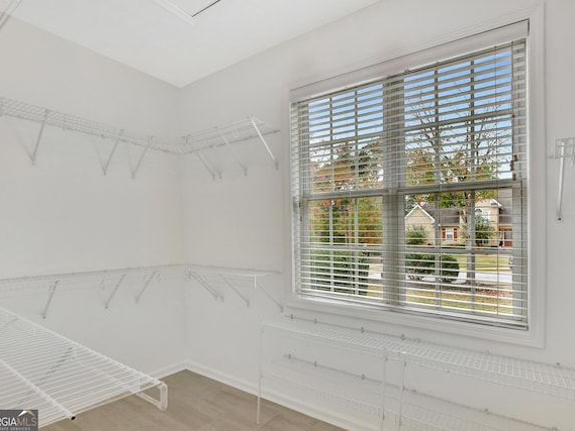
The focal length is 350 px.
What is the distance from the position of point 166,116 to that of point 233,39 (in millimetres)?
1027

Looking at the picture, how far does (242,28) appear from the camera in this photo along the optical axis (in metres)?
2.29

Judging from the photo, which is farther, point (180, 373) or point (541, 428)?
point (180, 373)

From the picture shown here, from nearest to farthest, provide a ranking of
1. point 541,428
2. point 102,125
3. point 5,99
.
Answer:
point 541,428, point 5,99, point 102,125

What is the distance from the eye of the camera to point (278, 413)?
7.61ft

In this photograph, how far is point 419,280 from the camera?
1932 mm

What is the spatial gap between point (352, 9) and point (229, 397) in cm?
273

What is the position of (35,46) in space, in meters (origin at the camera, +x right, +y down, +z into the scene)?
(-1.64, -1.10, 2.33)

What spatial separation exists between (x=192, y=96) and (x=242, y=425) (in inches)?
102

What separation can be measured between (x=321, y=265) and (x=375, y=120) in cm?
99

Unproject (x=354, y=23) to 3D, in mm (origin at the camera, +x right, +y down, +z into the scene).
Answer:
(407, -1166, 2122)

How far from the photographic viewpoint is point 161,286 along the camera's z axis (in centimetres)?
302

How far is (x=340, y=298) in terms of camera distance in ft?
7.32

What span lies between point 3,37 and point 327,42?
2002 mm

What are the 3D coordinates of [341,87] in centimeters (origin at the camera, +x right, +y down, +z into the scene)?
(34, -81, 220)

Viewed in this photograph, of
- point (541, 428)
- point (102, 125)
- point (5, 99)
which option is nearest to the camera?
point (541, 428)

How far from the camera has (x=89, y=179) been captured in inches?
102

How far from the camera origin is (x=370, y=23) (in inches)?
81.2

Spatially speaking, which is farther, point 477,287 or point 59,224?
point 59,224

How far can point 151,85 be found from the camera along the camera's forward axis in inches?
117

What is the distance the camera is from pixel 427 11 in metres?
1.86

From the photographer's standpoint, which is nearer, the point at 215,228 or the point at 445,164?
the point at 445,164

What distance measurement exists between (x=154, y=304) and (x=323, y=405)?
159cm
